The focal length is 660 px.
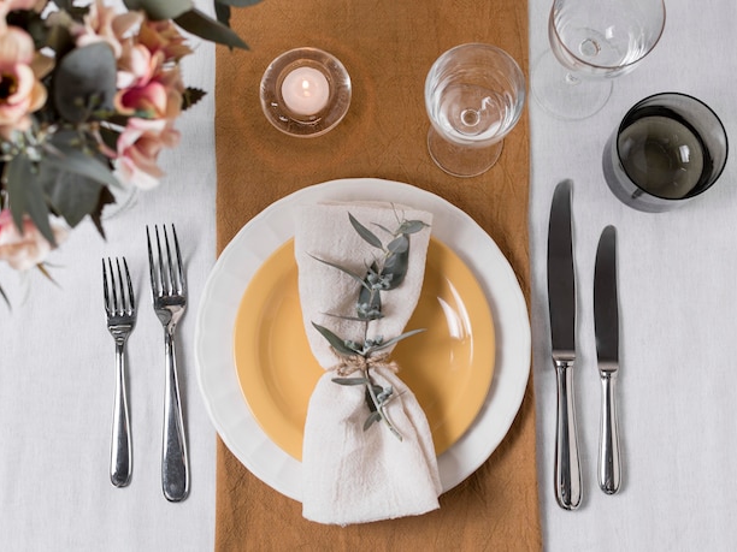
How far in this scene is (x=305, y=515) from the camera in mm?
631

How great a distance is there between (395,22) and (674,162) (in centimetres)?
34

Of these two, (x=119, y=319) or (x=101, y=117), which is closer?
(x=101, y=117)

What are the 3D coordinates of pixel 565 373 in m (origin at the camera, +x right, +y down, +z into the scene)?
(0.21, 0.10, 0.70)

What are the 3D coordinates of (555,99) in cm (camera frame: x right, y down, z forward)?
(21, -20, 73)

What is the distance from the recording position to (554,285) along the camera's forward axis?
70cm

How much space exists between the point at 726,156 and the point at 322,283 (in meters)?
0.44

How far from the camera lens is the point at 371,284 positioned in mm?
634

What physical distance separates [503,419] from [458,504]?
107 mm

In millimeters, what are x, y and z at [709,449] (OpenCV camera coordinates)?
(372, 189, 714)

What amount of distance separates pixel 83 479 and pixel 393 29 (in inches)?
23.4

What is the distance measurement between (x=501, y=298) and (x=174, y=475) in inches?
15.5

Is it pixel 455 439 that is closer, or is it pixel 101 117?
pixel 101 117

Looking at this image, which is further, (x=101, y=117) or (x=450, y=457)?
(x=450, y=457)

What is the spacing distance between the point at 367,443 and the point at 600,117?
436 mm

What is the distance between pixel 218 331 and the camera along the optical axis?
2.25 ft

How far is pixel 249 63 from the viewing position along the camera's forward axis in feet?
2.38

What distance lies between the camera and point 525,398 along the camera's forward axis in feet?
2.30

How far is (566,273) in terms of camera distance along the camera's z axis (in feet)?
2.32

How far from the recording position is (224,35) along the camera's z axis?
0.45 metres

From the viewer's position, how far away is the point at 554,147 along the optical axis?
28.7 inches
